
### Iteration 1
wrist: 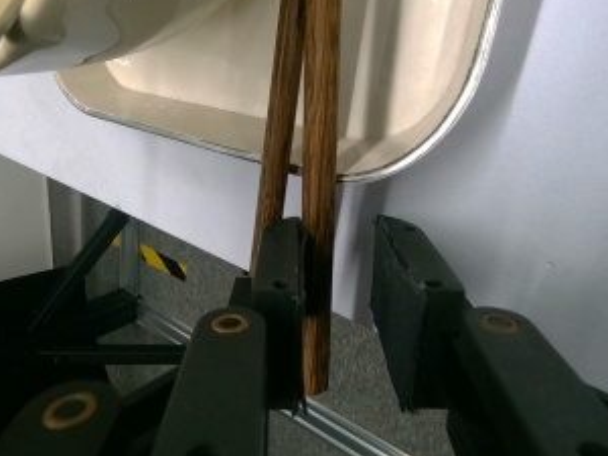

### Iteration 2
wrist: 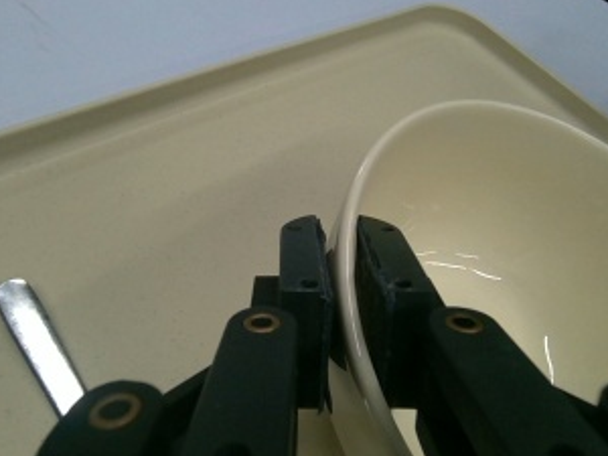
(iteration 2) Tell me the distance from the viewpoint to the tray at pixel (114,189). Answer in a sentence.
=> The tray at pixel (114,189) lies at roughly 15.9 cm from the camera.
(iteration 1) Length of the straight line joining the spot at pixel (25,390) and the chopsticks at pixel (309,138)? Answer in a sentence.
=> Measured point to point, the spot at pixel (25,390) and the chopsticks at pixel (309,138) are 121.4 cm apart.
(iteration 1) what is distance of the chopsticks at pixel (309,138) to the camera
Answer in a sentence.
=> The z-distance from the camera to the chopsticks at pixel (309,138) is 8.8 cm.
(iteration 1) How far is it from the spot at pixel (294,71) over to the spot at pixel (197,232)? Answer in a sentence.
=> The real-world distance between the spot at pixel (294,71) and the spot at pixel (197,232) is approximately 8.3 cm.
